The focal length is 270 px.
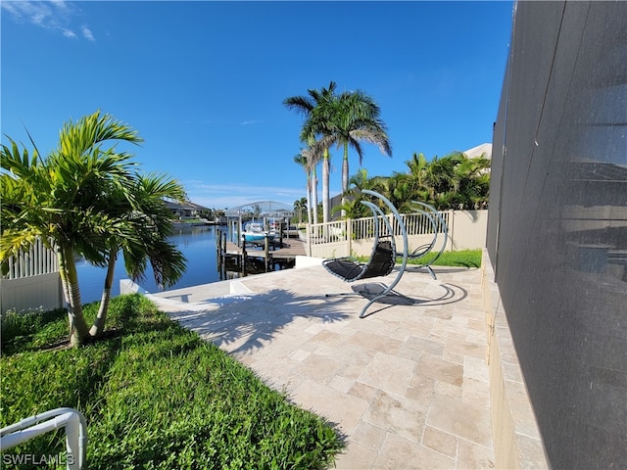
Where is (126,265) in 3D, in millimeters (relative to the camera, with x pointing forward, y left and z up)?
(3107, 2134, -353)

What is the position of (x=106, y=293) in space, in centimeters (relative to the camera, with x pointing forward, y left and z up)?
(333, 254, -72)

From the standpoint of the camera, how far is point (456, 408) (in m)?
2.05

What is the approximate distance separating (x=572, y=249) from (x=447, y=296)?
14.7 feet

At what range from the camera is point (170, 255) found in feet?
11.1

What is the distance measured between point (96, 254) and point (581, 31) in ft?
13.0

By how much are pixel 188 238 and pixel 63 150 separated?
31665 mm

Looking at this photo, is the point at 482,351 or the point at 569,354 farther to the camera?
the point at 482,351

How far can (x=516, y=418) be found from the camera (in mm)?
1122

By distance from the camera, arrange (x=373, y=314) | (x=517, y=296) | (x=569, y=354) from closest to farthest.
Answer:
(x=569, y=354)
(x=517, y=296)
(x=373, y=314)

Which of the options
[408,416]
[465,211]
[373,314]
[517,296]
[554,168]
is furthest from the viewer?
[465,211]

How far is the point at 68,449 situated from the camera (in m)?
1.29

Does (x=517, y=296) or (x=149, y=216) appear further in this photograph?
(x=149, y=216)

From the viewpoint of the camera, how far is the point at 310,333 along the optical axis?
135 inches

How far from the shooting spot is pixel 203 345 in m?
3.16

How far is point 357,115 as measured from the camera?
12594 mm

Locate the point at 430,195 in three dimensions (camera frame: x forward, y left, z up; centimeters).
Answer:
(1135, -489, 166)

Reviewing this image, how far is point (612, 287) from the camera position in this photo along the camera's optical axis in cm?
56

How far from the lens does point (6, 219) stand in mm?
2637

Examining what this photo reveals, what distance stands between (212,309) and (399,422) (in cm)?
351

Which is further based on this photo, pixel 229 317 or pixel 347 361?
pixel 229 317

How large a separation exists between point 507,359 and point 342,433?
45.3 inches

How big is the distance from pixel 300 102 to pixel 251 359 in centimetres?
1352
